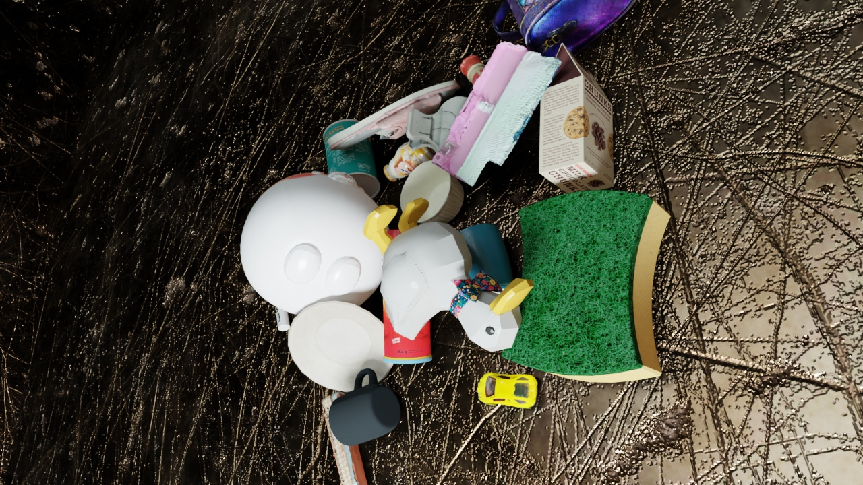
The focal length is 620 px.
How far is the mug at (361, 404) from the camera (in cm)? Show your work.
Edge pixels: (337, 439), (390, 388)
Physical size ≈ 12.4 cm
Apparent size = sqrt((390 - 337)^2 + (439 - 388)^2) = 74 px
Depth = focal length * physical size / apparent size = 620 * 12.4 / 74 = 103.9 cm
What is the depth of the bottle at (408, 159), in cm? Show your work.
Edge pixels: (386, 177), (429, 147)
Physical size ≈ 9.9 cm
Apparent size = sqrt((429 - 386)^2 + (177 - 147)^2) = 52 px
Depth = focal length * physical size / apparent size = 620 * 9.9 / 52 = 118.0 cm
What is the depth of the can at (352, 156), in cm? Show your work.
Edge pixels: (354, 119), (370, 197)
Physical size ≈ 16.2 cm
Apparent size = sqrt((370 - 354)^2 + (197 - 119)^2) = 80 px
Depth = focal length * physical size / apparent size = 620 * 16.2 / 80 = 125.5 cm
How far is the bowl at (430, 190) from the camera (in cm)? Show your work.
Edge pixels: (406, 179), (457, 214)
Physical size ≈ 11.0 cm
Apparent size = sqrt((457 - 406)^2 + (214 - 179)^2) = 62 px
Depth = focal length * physical size / apparent size = 620 * 11.0 / 62 = 110.0 cm
